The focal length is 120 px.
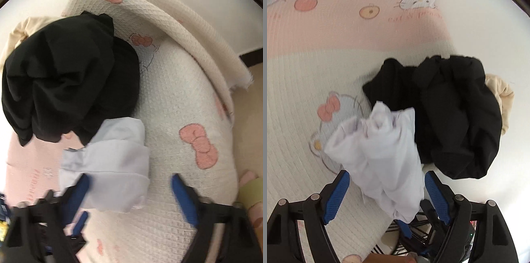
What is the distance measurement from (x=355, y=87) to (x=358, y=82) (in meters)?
0.020

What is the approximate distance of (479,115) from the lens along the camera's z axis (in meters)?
0.165

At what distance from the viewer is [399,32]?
316 millimetres

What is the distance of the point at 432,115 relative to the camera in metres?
0.192

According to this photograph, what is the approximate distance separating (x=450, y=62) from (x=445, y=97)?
5.9cm

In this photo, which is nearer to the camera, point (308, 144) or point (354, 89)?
point (308, 144)

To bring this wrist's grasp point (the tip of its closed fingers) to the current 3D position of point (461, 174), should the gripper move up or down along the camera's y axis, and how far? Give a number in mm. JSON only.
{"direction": "down", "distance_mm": 47}

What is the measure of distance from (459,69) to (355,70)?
0.652ft

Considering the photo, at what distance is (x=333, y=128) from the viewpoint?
0.560ft

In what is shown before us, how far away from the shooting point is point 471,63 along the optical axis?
0.143 m

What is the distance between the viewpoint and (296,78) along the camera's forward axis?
125 millimetres

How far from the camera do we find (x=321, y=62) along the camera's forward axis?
160mm

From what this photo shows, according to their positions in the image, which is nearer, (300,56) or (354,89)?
(300,56)

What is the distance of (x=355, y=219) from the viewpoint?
0.173 metres

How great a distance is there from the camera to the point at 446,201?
0.068 meters

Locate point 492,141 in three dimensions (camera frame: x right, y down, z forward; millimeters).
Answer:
(162, 13, 169)

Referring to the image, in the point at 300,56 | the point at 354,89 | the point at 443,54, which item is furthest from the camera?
the point at 443,54

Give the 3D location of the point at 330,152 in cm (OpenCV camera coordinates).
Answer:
(-9.0, 2.8, 14.6)

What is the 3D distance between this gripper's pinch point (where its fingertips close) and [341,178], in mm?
52

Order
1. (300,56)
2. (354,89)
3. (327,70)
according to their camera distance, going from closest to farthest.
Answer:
(300,56) → (327,70) → (354,89)

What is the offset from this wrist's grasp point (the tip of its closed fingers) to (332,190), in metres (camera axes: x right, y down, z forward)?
(-0.035, 0.001, -0.055)

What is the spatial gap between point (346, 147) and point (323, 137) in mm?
44

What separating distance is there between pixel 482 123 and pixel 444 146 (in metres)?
0.075

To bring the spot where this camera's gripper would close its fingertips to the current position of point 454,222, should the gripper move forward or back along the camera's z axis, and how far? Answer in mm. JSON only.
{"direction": "back", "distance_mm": 77}

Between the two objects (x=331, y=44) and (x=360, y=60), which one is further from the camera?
(x=360, y=60)

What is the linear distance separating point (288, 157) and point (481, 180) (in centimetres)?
74.6

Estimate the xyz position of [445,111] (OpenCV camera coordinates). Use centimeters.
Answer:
(7.4, -3.0, 18.2)
